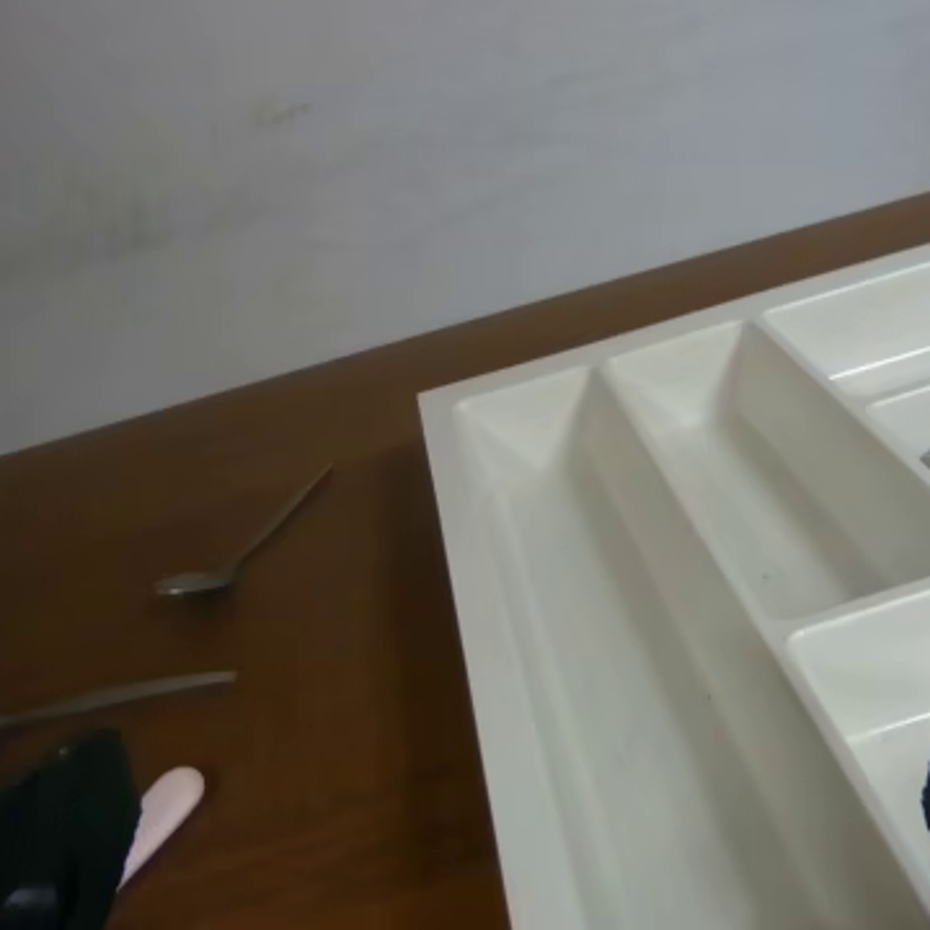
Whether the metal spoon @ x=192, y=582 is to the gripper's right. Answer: no
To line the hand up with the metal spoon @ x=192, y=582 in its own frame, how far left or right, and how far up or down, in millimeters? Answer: It's 173mm left and 163mm down in the gripper's frame.
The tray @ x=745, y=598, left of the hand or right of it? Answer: From what I can see, right.
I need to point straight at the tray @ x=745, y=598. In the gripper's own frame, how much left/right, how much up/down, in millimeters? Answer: To line the gripper up with the tray @ x=745, y=598 in its own frame, it should move 66mm right and 82mm down.
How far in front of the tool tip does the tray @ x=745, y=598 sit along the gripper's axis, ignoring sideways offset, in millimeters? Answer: 150mm from the fingertips.
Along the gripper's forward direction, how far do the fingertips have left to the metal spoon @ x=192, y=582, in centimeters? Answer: About 28cm along the axis.
